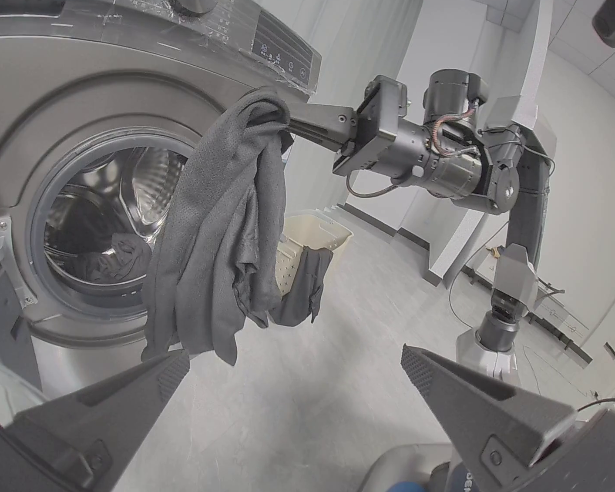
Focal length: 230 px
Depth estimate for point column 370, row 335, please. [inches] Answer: Estimated at 39.9 inches.
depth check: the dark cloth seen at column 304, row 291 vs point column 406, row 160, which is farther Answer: That's the dark cloth seen at column 304, row 291.
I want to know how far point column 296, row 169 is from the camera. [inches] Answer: About 60.9 inches.
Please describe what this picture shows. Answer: A robotic arm holds up a piece of dark grey fabric in front of an open front-loading washing machine, with a cream basket on the floor behind it and the jaws of another gripper visible in the foreground.
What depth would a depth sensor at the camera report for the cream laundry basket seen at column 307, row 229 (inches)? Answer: The camera is 44.3 inches from the cream laundry basket seen at column 307, row 229.
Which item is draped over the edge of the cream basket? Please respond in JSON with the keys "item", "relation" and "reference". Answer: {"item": "dark grey cloth", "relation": "draped over the edge of", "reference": "cream basket"}
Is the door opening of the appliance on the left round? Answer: Yes, the appliance on the left has a round door opening.
